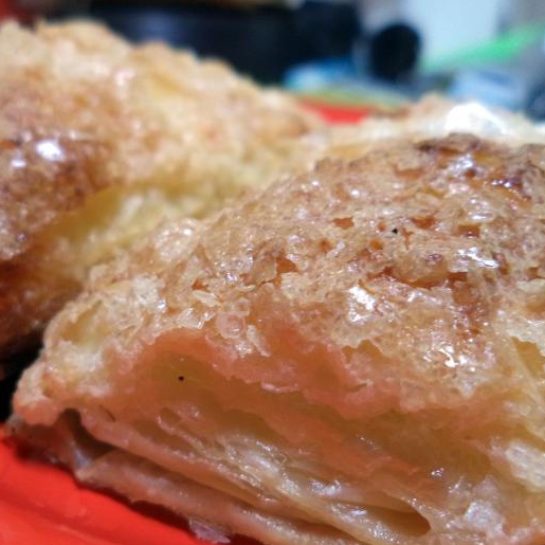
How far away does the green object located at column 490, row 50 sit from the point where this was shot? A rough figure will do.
64 centimetres
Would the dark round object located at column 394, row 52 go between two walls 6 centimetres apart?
yes
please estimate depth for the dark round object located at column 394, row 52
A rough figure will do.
64 centimetres
